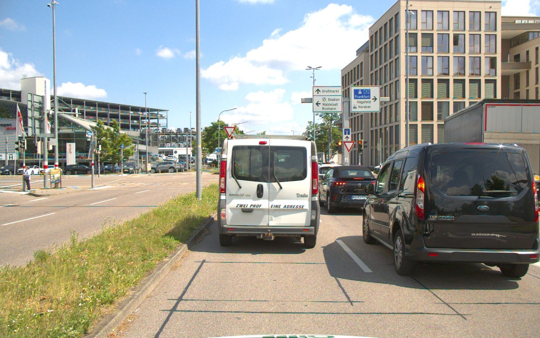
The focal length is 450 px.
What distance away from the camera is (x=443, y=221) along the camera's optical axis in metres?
5.83

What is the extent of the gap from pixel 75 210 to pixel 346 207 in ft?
30.8

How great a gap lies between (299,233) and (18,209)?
1314cm

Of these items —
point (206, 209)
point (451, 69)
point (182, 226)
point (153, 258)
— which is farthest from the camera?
point (451, 69)

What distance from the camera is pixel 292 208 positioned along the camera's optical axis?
8046 millimetres

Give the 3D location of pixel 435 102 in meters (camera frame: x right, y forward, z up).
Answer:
(26.38, 74.24, 10.00)

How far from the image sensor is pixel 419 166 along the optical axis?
6.17 m

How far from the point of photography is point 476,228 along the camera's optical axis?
19.3 ft

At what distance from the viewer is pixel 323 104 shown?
104 feet

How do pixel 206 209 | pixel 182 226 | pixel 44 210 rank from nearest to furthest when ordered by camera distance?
pixel 182 226
pixel 206 209
pixel 44 210

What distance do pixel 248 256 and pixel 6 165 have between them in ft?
242

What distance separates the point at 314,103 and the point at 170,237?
24650 mm

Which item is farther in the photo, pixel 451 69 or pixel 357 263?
pixel 451 69

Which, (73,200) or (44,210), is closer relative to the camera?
(44,210)

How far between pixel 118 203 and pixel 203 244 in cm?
1072

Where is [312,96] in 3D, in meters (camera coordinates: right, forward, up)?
(2.60, 31.38, 4.57)

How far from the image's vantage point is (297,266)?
6895 millimetres

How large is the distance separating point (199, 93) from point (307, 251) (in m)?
9.45

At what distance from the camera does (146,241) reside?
319 inches

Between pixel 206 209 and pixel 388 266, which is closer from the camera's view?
pixel 388 266

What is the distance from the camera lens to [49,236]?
974 cm

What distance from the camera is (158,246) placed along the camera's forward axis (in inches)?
300

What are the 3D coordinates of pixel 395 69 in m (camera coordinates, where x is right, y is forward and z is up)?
(20.38, 76.44, 15.41)
